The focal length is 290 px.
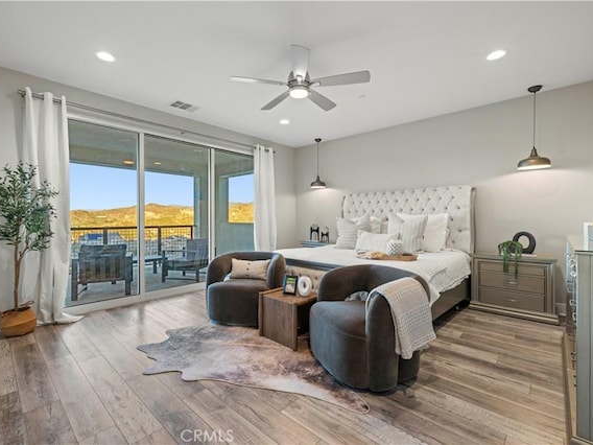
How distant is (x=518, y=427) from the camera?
5.74 ft

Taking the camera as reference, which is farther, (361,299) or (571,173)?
(571,173)

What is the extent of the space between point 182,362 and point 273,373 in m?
0.79

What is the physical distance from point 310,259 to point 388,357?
164cm

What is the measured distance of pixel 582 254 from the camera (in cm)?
156

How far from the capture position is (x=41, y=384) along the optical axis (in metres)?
2.07

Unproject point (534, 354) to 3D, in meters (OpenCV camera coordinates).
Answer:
(2.12, 1.18, 2.68)

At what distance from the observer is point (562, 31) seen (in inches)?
102

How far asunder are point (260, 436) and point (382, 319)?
102 centimetres

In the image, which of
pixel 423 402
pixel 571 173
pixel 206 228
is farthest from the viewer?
pixel 206 228

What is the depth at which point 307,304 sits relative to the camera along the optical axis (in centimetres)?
281

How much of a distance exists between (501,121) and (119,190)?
5.46 metres

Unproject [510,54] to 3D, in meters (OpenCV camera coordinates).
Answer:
(2.10, -1.65, 2.94)

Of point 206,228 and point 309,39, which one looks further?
point 206,228

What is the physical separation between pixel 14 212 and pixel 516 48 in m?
5.18

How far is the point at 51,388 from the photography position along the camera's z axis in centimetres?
203

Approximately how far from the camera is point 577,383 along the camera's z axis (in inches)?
62.1

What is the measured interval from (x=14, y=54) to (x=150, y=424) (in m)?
3.65

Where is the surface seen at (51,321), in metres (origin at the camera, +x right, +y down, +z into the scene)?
(-2.84, 1.14, 3.26)

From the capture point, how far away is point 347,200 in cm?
570

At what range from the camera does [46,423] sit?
1.69 m

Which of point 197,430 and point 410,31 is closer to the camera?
point 197,430

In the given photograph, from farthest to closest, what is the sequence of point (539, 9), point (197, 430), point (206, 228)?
point (206, 228), point (539, 9), point (197, 430)
